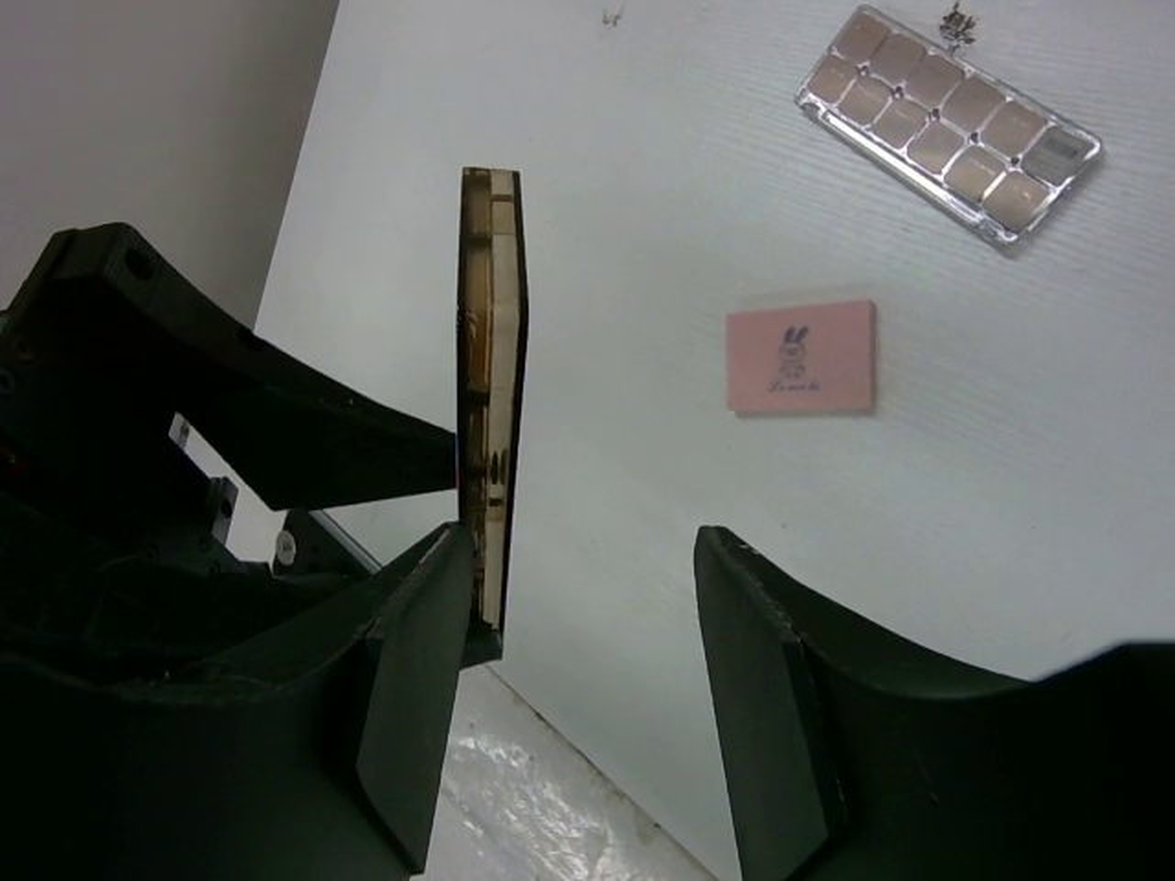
Compute the real length of the palette at <981, 147>.

12.6 cm

distance from camera to the palette at <981, 147>?

31.2 cm

